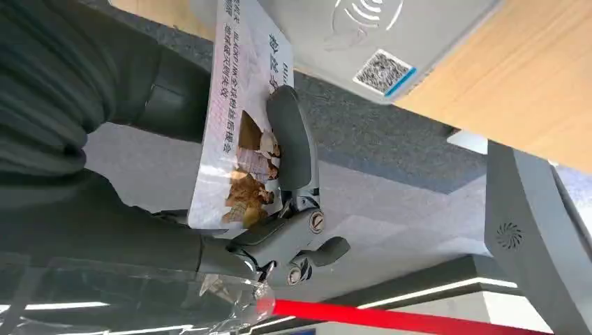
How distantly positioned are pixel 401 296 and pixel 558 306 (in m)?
2.78

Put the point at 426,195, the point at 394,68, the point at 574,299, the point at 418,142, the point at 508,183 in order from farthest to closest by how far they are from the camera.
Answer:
the point at 426,195 > the point at 418,142 > the point at 508,183 > the point at 574,299 > the point at 394,68

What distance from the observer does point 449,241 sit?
8.207ft

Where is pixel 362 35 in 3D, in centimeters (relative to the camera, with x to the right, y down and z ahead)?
(3.1, -6.3, 14.1)

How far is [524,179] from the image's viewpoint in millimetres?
1036

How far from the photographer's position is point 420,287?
10.445 ft

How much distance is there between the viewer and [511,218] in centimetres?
103.0

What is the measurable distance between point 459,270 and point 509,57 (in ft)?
10.32

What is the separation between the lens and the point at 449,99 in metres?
0.21

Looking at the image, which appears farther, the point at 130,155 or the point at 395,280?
the point at 395,280

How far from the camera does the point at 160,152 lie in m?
1.61

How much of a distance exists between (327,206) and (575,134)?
70.62 inches

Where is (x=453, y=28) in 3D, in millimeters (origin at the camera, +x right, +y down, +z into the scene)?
(72, -65, 137)

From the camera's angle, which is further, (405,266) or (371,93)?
(405,266)

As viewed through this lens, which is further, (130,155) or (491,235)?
(130,155)

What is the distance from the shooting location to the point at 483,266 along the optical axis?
2690 millimetres

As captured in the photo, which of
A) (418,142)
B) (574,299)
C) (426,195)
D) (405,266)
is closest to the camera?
(574,299)

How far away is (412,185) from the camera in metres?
1.75

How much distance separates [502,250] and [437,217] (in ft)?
3.58

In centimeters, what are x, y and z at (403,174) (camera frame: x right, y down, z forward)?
(58.1, 2.7, 165.1)

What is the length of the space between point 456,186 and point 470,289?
57.92 inches

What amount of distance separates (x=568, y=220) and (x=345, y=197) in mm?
1074

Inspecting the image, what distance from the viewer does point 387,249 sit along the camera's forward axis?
2.70m
